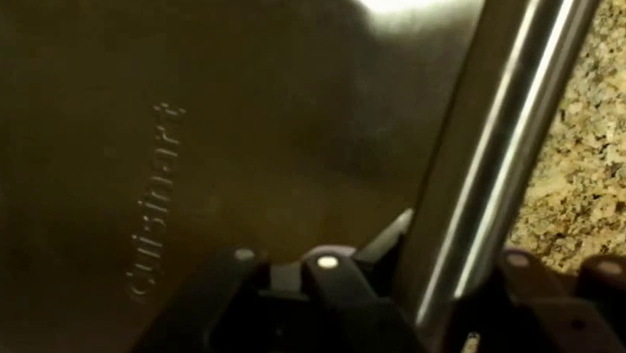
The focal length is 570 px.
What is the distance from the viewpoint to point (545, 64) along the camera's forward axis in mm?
108

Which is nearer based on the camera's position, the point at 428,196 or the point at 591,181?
the point at 428,196

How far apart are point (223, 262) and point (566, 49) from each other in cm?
8.0

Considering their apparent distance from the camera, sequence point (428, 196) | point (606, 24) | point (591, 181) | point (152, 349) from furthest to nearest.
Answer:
point (591, 181) > point (606, 24) > point (428, 196) > point (152, 349)

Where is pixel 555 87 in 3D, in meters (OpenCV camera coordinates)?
(0.047, -0.017, 0.110)

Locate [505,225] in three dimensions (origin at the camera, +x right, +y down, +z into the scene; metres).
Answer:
(0.040, 0.010, 0.119)

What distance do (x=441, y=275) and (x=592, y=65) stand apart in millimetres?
387

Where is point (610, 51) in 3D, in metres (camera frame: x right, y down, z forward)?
(0.228, -0.096, 0.440)

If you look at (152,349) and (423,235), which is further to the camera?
(423,235)

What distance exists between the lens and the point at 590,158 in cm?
46.9

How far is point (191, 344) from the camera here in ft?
0.320

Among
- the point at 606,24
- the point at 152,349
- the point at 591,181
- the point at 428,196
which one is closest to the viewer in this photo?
the point at 152,349

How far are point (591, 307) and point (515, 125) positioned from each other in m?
0.036

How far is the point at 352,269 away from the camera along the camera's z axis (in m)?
0.120

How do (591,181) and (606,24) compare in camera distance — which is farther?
(591,181)

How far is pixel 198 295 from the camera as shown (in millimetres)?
111

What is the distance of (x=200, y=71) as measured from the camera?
0.189 m

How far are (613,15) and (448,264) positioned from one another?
1.290 ft

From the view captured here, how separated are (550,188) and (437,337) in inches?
16.57

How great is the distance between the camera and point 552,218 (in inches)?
19.07

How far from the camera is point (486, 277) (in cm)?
12.1

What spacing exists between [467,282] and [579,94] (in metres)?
0.383

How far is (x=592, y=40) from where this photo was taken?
435 mm
